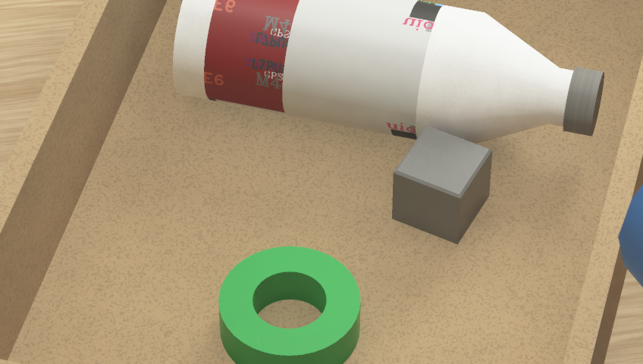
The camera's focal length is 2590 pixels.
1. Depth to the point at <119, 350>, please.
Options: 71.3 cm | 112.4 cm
112.4 cm
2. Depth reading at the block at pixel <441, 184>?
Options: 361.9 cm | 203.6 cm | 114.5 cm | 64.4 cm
114.5 cm
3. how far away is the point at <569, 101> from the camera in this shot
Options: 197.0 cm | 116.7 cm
116.7 cm
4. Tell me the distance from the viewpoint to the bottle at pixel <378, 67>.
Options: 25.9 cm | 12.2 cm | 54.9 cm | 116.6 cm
116.6 cm
